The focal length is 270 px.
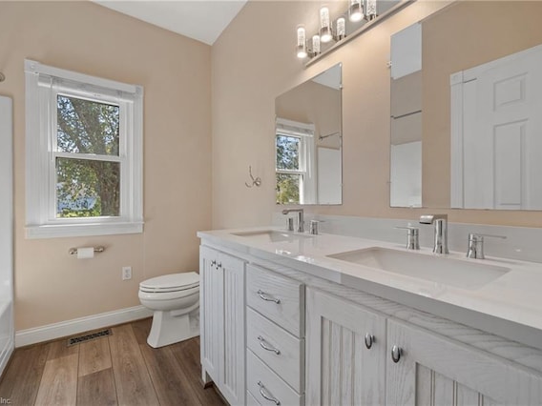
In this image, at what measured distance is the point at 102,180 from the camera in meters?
2.41

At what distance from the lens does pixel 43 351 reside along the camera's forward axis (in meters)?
2.01

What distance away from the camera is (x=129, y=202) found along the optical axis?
2.50 metres

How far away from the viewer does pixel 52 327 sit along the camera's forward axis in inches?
85.3

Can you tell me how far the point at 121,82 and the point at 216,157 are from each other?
101cm

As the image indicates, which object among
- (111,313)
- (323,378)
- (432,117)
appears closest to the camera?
(323,378)

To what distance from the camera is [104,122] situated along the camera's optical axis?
7.97ft

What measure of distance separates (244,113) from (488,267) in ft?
6.48

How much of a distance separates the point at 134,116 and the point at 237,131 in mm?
931

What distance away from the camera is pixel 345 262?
800 mm

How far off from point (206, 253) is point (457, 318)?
1.24 m

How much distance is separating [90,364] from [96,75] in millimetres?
2181

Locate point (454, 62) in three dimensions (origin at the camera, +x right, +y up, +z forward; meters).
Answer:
(0.68, 0.52, 0.98)

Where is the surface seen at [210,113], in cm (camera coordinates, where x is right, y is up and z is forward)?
(-62, 93, 287)

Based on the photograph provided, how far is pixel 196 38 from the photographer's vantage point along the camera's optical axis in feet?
9.04

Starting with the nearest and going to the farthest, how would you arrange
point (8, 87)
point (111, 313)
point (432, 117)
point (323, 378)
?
1. point (323, 378)
2. point (432, 117)
3. point (8, 87)
4. point (111, 313)

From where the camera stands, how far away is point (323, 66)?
1510mm

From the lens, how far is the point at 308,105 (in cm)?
163

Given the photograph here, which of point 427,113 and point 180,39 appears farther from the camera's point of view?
point 180,39

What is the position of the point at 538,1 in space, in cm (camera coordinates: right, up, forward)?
(81, 61, 79)

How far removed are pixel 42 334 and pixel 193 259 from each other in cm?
121

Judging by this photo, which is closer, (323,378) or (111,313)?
(323,378)

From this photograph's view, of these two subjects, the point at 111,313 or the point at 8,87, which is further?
the point at 111,313
